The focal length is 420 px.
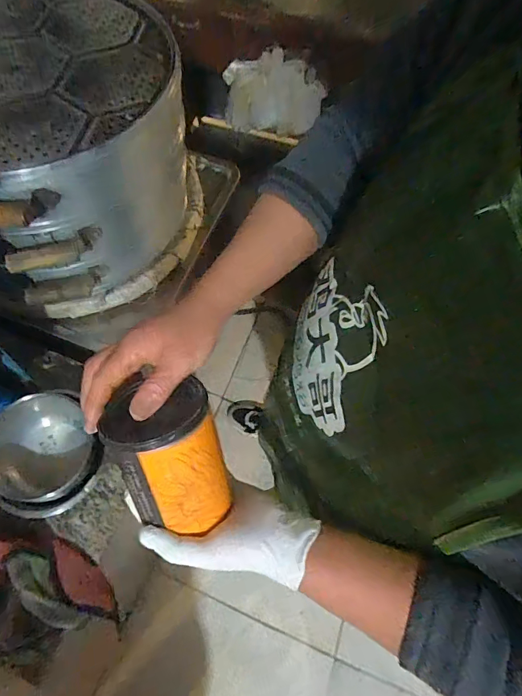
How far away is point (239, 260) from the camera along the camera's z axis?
415 millimetres

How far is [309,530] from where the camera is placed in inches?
16.19

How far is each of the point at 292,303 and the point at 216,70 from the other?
1.468 m

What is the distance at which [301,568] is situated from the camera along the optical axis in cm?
39.2

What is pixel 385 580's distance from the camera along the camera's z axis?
38.1 cm

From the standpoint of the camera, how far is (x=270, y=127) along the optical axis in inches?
64.96

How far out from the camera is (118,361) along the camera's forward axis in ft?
1.192

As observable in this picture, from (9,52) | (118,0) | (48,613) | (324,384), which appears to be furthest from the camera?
(118,0)

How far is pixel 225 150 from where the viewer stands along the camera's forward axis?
1.689 meters

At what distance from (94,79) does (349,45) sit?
1082mm

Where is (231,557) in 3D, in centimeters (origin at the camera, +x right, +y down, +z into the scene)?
(-3.0, 19.3, 39.0)

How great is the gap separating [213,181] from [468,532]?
1.061m

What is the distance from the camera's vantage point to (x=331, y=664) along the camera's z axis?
130.7cm

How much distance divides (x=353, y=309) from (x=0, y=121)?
59.1 cm

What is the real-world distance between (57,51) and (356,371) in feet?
2.555

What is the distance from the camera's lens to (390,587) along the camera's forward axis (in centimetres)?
37.7

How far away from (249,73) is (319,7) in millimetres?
286

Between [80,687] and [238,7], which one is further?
[238,7]

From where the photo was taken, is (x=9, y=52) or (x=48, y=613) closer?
(x=48, y=613)

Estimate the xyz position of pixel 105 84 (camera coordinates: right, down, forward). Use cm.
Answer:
(-26.1, -44.1, 65.7)

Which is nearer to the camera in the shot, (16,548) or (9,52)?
(16,548)

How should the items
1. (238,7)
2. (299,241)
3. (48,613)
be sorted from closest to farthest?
(299,241), (48,613), (238,7)

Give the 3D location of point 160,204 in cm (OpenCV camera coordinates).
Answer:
(-20.4, -29.1, 80.9)
